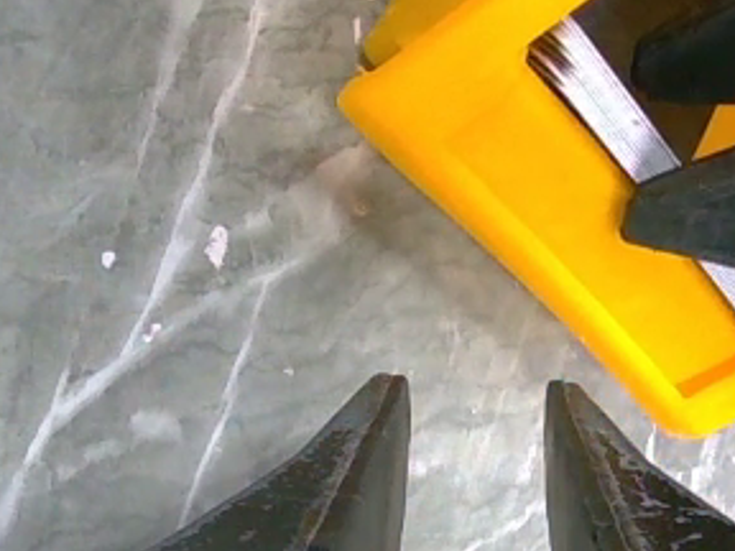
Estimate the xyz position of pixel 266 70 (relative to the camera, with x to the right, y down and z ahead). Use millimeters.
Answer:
(-18, -37, 186)

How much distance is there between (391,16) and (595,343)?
76 mm

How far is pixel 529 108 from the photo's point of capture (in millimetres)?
165

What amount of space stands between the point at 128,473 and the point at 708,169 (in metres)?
0.110

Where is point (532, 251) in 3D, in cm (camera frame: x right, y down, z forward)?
(3.0, -0.4, 17.8)

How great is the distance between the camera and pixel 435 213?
21.3 cm

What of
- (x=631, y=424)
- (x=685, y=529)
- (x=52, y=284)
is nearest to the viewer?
(x=685, y=529)

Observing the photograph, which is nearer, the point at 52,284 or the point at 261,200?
the point at 52,284

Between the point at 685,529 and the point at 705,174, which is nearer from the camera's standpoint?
the point at 685,529

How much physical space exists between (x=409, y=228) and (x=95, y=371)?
0.232ft

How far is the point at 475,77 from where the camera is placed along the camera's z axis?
0.514ft

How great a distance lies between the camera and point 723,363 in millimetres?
207

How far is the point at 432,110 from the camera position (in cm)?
15.9

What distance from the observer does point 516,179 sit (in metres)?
0.169

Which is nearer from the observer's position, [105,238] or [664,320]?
[105,238]

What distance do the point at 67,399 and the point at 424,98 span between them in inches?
2.92

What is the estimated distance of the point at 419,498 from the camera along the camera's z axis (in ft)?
0.696

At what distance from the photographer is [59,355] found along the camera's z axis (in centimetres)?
16.4

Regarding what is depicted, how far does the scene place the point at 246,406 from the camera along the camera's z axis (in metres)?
0.185

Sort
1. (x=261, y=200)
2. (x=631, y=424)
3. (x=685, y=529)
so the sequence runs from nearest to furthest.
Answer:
(x=685, y=529)
(x=261, y=200)
(x=631, y=424)

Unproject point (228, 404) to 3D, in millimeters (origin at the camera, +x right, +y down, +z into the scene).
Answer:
(-24, 23, 183)

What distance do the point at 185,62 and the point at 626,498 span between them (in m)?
0.112
